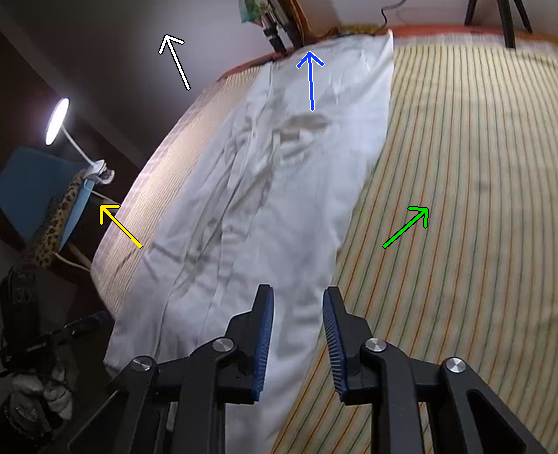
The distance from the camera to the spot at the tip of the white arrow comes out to 0.642 metres.
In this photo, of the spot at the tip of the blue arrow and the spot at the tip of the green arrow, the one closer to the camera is the spot at the tip of the green arrow.
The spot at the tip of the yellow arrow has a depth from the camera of 0.839 metres.
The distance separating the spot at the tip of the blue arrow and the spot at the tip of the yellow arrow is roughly 0.870 metres.
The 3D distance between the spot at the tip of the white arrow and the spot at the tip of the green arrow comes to 0.892 metres.
